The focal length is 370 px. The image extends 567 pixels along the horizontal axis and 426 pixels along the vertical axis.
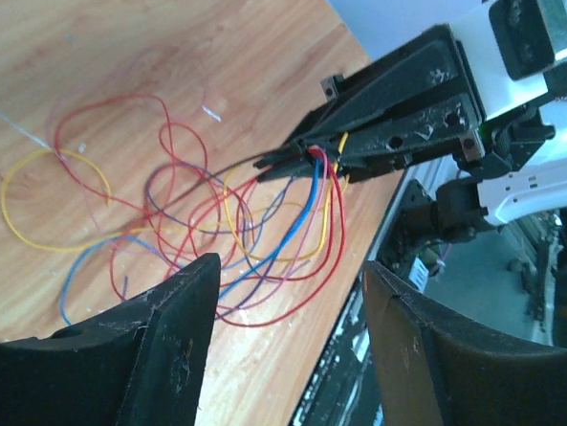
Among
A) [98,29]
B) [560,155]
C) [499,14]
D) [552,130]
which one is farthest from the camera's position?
[98,29]

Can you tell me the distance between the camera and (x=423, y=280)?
0.630m

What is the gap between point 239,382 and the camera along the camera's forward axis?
1.290 feet

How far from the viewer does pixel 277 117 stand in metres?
0.529

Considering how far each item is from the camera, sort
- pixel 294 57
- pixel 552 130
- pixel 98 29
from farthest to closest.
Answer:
pixel 294 57 → pixel 98 29 → pixel 552 130

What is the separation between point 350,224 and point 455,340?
0.496 meters

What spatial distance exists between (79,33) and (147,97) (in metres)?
0.088

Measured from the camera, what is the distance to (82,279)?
1.095 feet

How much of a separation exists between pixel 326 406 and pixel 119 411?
439mm

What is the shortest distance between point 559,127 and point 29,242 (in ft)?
1.551

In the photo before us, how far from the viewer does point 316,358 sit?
0.459m

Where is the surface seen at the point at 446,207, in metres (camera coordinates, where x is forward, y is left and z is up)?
(0.533, -0.235, 0.008)

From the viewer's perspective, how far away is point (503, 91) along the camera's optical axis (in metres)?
0.202

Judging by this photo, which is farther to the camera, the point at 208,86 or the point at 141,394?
the point at 208,86

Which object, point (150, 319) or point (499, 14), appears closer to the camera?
point (150, 319)

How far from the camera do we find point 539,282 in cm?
90.1

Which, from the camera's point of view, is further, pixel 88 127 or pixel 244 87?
pixel 244 87

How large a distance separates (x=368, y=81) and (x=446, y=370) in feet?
0.630

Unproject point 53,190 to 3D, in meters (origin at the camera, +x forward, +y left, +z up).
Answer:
(0.338, 0.208, 0.021)

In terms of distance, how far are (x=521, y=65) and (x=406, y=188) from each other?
0.491m

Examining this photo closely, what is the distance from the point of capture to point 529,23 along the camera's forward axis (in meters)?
0.175

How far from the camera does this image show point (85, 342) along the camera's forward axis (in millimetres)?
64

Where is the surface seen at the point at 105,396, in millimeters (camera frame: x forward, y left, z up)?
(61, 29, -30)
